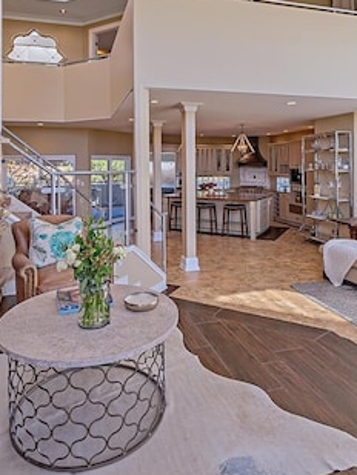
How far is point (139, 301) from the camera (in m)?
2.530
